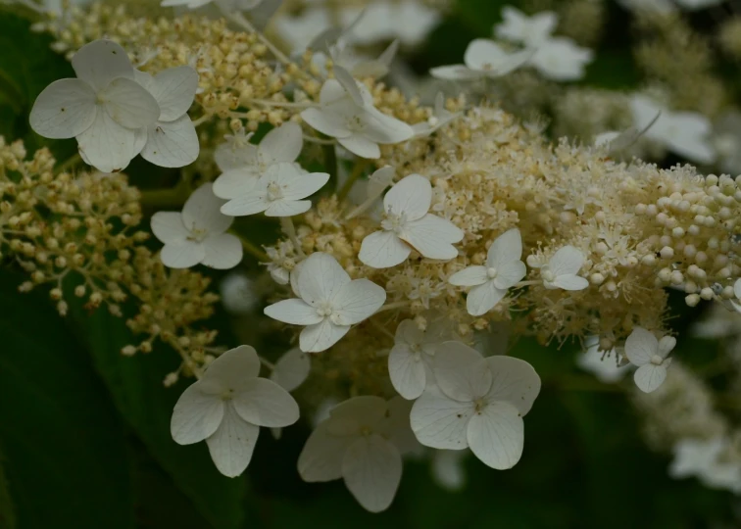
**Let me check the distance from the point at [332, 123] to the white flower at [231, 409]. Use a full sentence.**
A string stretched from the point at [332, 123] to the white flower at [231, 409] would measure 78 mm.

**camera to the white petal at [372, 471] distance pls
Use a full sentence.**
The range from the camera to the white petal at [372, 471] is 354 mm.

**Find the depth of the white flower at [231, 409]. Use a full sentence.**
The estimated depth of the white flower at [231, 409] from the camera is 336 mm.

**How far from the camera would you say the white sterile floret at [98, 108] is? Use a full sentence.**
The white sterile floret at [98, 108] has a depth from the camera of 327 mm.

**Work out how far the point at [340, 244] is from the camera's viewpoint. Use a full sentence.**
The point at [340, 244] has a depth from the camera of 330 mm.

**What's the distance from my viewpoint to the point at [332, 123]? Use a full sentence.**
Measured from the camera, the point at [332, 123] is 349 mm away.

